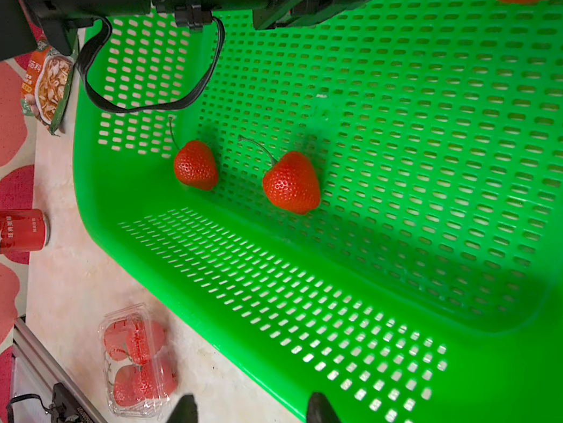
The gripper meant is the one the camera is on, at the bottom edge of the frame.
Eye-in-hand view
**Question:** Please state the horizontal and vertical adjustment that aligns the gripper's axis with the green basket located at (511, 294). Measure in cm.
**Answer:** Right: 14.1 centimeters and down: 3.3 centimeters

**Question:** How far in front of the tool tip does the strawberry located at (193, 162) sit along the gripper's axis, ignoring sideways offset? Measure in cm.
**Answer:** 23.9 centimeters

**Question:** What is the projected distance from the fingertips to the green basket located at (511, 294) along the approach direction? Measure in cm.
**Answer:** 9.3 centimeters

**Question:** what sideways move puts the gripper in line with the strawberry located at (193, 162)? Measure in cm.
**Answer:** Left: 4.7 centimeters

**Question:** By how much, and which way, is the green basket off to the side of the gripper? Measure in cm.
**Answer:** Right: 14.1 centimeters

